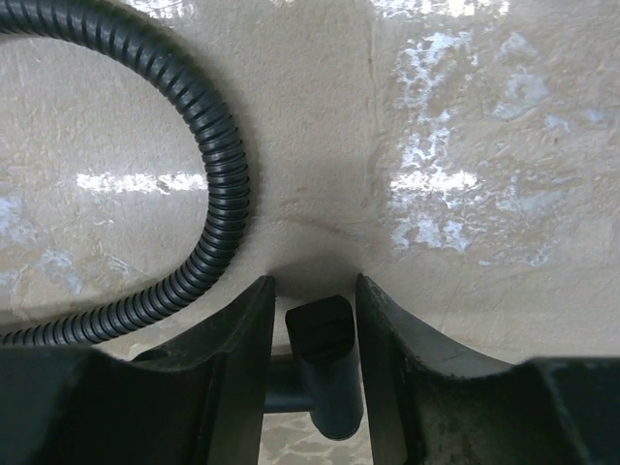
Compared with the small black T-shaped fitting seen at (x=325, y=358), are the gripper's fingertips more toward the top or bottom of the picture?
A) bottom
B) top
B)
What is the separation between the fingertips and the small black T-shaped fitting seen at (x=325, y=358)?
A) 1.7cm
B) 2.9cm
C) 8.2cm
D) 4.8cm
B)
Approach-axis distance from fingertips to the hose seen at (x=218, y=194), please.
0.9cm
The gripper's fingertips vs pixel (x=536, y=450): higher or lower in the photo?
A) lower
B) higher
B)
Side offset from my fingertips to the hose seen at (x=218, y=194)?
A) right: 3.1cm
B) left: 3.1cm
B)
